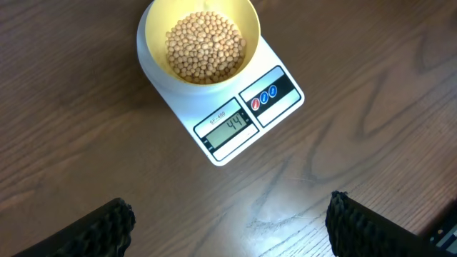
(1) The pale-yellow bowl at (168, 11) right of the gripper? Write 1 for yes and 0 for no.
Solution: 0
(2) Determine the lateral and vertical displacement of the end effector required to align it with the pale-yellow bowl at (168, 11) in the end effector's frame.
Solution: It's 6.9 cm left and 7.7 cm up in the gripper's frame.
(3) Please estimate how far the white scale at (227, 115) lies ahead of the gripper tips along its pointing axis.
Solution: About 20.2 cm along the axis.
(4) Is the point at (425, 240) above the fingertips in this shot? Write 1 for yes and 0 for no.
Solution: 0.
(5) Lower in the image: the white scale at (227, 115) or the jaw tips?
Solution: In the image, the jaw tips appear lower than the white scale at (227, 115).
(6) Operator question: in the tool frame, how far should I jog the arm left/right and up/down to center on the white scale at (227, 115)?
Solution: The sideways and vertical offset from the gripper's axis to the white scale at (227, 115) is 0.4 cm left and 4.2 cm down.
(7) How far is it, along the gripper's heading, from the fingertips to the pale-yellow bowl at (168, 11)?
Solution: Something like 22.0 cm.
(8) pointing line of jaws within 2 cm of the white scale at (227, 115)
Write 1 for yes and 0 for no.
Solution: 0
